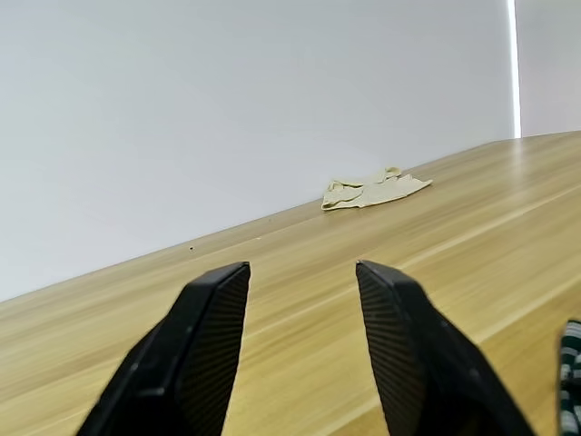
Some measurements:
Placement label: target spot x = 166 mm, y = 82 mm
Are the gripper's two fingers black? Yes, they are black.
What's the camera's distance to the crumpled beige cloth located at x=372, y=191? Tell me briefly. About 61.2 centimeters from the camera.
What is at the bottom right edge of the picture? It is a dark item with white stripes, only partly in view.
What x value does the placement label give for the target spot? The label gives an x value of 166 mm.
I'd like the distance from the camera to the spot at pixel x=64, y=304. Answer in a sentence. It's 45.4 centimeters away.
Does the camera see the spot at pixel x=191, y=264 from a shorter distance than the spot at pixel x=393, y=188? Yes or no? Yes
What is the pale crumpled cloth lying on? The pale crumpled cloth is lying on a wooden surface.
